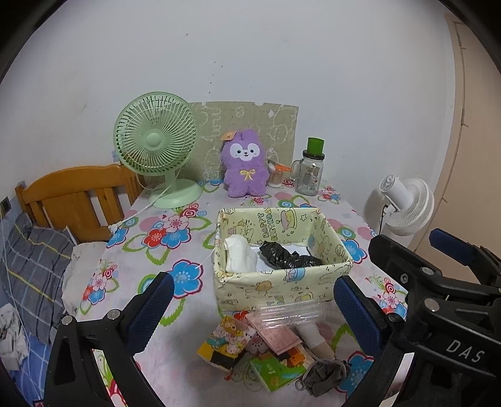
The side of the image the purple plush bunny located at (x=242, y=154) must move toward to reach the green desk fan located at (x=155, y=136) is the left.
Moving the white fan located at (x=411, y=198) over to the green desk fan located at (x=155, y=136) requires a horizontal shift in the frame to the left.
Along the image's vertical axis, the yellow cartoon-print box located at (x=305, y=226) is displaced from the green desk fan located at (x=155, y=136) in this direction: down.
